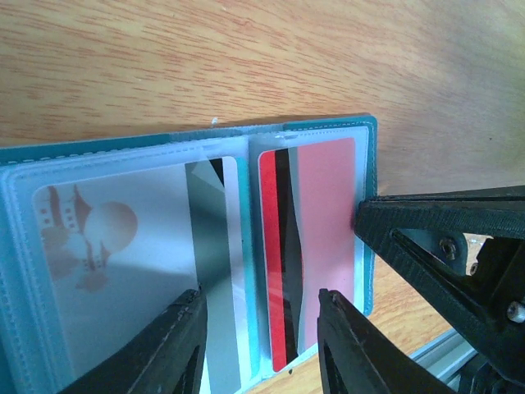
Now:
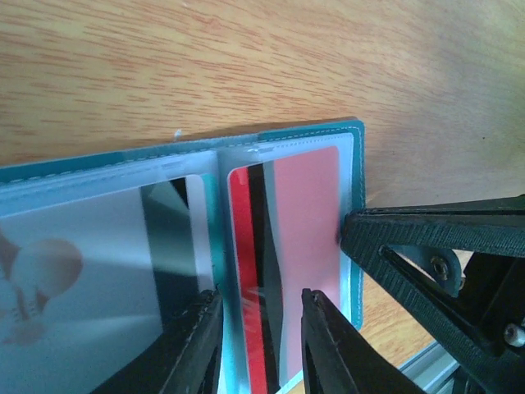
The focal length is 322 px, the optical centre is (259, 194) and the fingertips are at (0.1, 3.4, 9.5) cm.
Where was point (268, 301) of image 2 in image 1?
[289, 277]
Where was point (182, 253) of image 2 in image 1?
[217, 225]
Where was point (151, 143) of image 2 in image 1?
[192, 128]
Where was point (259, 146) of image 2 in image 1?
[285, 133]
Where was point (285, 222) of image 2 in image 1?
[306, 204]
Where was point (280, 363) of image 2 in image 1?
[298, 334]
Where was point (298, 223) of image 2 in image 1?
[316, 206]
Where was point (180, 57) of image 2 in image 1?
[219, 54]
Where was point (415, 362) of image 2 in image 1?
[428, 353]
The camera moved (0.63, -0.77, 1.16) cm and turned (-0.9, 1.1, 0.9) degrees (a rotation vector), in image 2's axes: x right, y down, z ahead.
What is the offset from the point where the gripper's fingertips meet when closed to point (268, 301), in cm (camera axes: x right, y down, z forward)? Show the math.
Same point in image 1: (289, 277)
Lens distortion: small
With the camera's turn undone = (289, 277) rotated by (0.9, -1.1, -0.9) degrees = (284, 271)
Shift in y = 271 − 301 = -30 px
Pixels from centre = 271 − 194 = 77 px
Depth = (focal length × move down − pixels from centre × move ahead) ÷ shift = (322 × (-0.77) − 77 × 1.16) ÷ (-30) = (-247.94 − 89.32) ÷ (-30) = -337.26 ÷ (-30) = 11.2 cm
Right of the camera = (x − centre x) × depth ÷ focal length = (268 − 259) × 11.2 ÷ 322 = 0.3 cm
Down from the camera = (y − centre y) × depth ÷ focal length = (301 − 194) × 11.2 ÷ 322 = 3.7 cm
From the fingertips = (right, down, depth) − fingertips = (0.3, 3.7, 11.2) − (0.1, 3.4, 9.5) = (0.2, 0.3, 1.7) cm
Between the fingers? maybe
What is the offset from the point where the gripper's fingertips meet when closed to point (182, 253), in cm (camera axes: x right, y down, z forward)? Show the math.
Same point in image 1: (217, 225)
Lens distortion: small
With the camera's turn undone = (217, 225) rotated by (0.9, -1.1, -0.9) degrees = (211, 221)
Shift in y = 221 − 253 = -32 px
Pixels from centre = 221 − 194 = 27 px
Depth = (focal length × move down − pixels from centre × move ahead) ÷ shift = (322 × (-0.77) − 27 × 1.16) ÷ (-32) = (-247.94 − 31.32) ÷ (-32) = -279.26 ÷ (-32) = 8.7 cm
Right of the camera = (x − centre x) × depth ÷ focal length = (182 − 259) × 8.7 ÷ 322 = -2.1 cm
Down from the camera = (y − centre y) × depth ÷ focal length = (253 − 194) × 8.7 ÷ 322 = 1.6 cm
From the fingertips = (right, down, depth) − fingertips = (-2.1, 1.6, 8.7) − (0.1, 3.4, 9.5) = (-2.2, -1.8, -0.8) cm
Between the fingers? no
